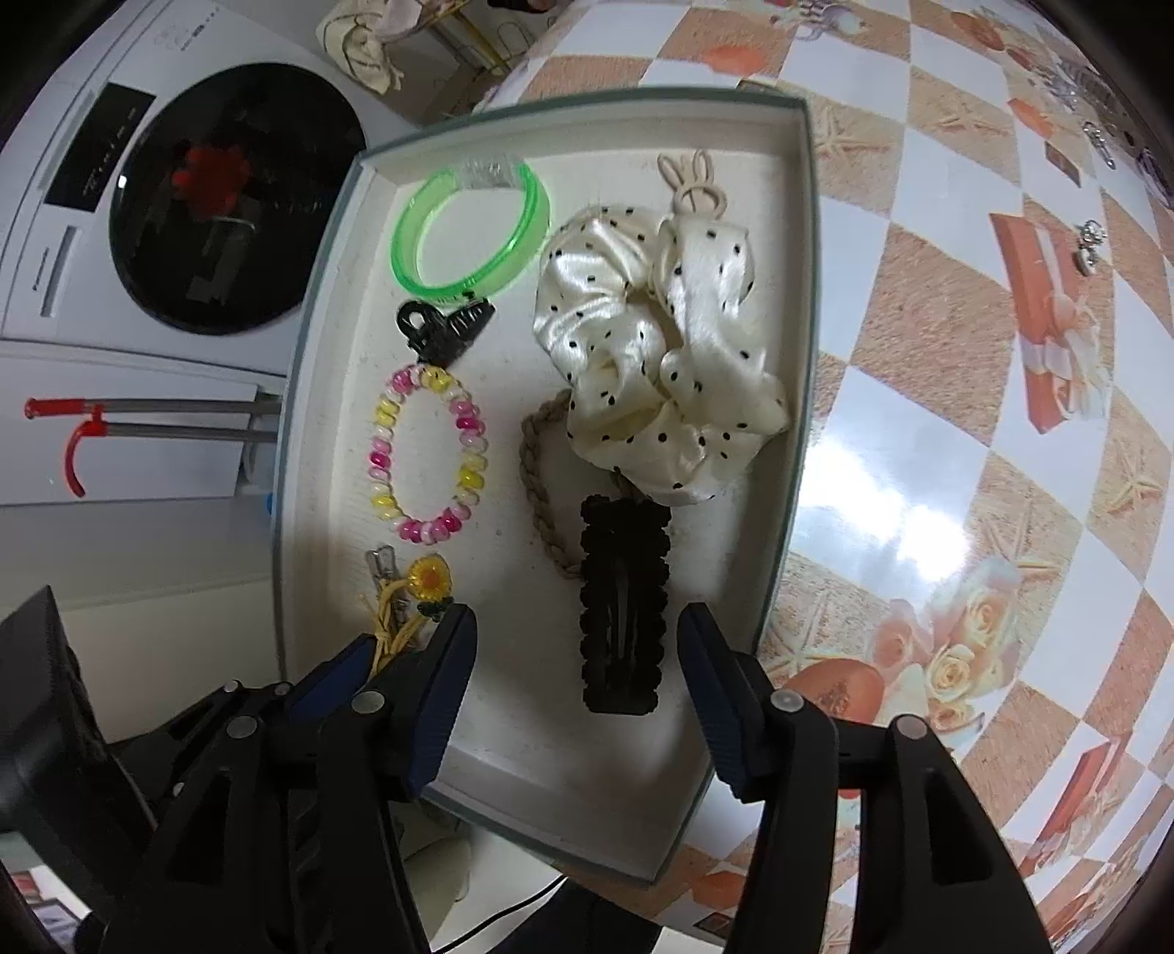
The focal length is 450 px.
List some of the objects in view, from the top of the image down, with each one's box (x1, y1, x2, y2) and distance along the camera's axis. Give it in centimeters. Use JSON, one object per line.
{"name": "white shallow box", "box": [275, 89, 817, 881], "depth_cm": 17.6}
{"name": "beige bunny hair clip", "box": [657, 150, 727, 219], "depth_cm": 13.9}
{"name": "green bangle", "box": [390, 161, 550, 303], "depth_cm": 15.5}
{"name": "white polka dot scrunchie", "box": [534, 205, 790, 506], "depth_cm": 13.0}
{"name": "black hair clip", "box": [396, 299, 495, 368], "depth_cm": 16.1}
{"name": "beaded bracelet", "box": [368, 364, 487, 545], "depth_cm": 17.3}
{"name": "brown braided hair tie", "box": [519, 389, 643, 579], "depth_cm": 15.8}
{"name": "black hair clip", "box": [580, 495, 671, 715], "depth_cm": 14.1}
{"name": "yellow flower hair clip", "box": [362, 553, 453, 679], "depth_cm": 18.3}

